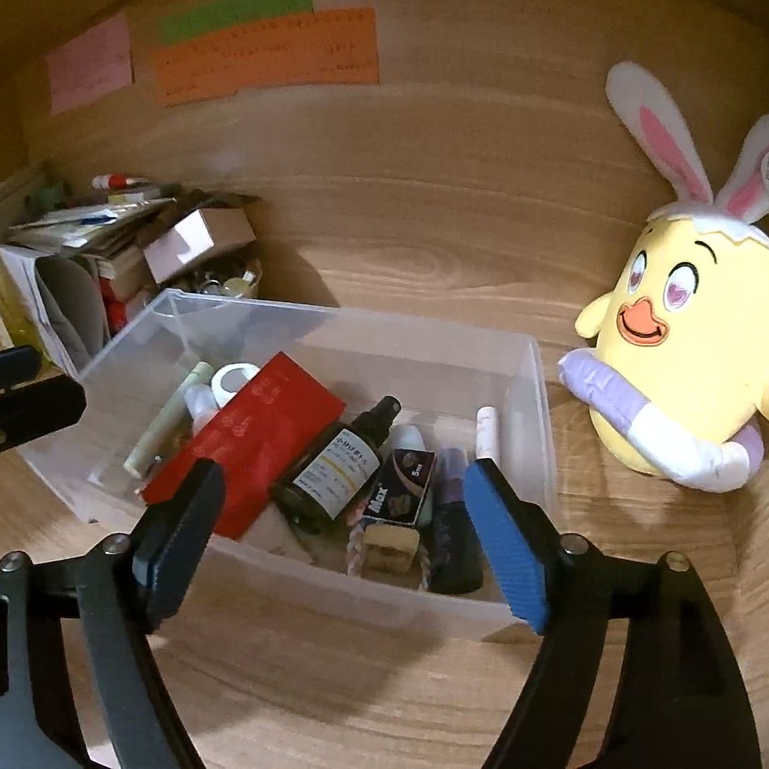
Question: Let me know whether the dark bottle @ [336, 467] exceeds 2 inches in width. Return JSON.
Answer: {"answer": false}

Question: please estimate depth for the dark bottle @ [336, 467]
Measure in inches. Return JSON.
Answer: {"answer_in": 7.5}

